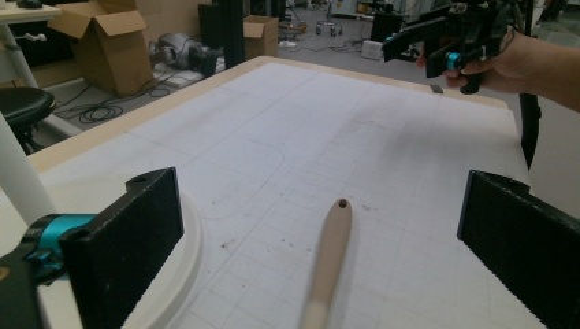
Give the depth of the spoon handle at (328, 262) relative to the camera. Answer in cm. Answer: The camera is 23.2 centimeters from the spoon handle at (328, 262).
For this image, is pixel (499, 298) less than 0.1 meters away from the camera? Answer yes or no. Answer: No
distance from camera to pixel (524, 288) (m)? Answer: About 0.070 meters.
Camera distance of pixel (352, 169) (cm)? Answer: Roughly 36.3 centimeters.
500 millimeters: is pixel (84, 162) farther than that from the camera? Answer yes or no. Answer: No
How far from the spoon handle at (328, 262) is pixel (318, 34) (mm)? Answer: Just about 3843 millimeters.
